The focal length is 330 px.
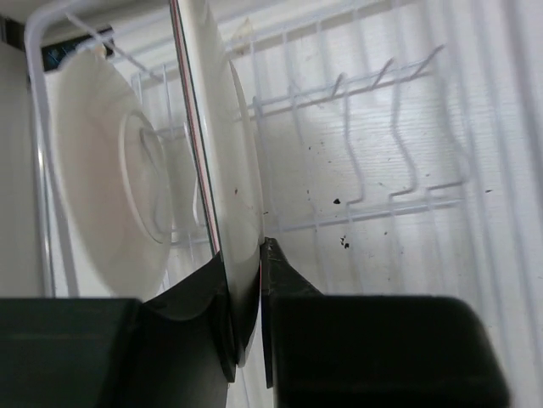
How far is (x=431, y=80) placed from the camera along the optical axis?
27.0 cm

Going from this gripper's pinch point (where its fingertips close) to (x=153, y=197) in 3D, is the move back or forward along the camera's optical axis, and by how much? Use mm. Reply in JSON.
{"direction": "forward", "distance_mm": 115}

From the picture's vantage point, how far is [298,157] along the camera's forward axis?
30.6 centimetres

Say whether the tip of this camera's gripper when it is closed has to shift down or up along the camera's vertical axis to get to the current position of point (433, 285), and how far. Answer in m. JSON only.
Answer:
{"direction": "down", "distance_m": 0.048}

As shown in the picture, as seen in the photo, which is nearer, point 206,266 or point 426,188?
point 206,266

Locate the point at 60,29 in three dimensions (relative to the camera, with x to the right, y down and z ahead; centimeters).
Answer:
(-24.4, -21.2, 39.4)

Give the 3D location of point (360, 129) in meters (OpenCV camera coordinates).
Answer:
(0.083, -0.067, 0.289)

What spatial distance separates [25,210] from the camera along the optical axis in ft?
1.413

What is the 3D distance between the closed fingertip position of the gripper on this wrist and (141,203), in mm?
122

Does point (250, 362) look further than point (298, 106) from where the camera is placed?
Yes

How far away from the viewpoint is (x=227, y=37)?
1.062ft

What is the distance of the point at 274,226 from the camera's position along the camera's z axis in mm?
315

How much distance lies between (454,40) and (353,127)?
10.1cm

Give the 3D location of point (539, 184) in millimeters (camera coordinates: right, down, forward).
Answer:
(207, -17, 249)

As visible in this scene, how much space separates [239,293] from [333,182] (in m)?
0.210

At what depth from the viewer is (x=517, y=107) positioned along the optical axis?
0.252 metres

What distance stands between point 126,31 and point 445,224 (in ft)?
1.225

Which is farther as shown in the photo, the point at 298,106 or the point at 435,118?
the point at 298,106

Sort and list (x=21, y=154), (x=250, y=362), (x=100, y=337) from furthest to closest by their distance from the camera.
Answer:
(x=21, y=154) > (x=250, y=362) > (x=100, y=337)

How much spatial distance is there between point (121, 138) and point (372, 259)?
220mm

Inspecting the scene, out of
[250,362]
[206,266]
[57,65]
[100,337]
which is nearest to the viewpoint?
[100,337]

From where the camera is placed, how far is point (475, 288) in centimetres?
26.4

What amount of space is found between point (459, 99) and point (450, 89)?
0.41 inches

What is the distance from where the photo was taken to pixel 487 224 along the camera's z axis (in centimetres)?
26.0

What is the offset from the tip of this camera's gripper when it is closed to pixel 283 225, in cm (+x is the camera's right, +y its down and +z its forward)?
(2.3, 0.0, 16.3)

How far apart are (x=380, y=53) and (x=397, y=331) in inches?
11.78

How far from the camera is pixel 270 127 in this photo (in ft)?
1.029
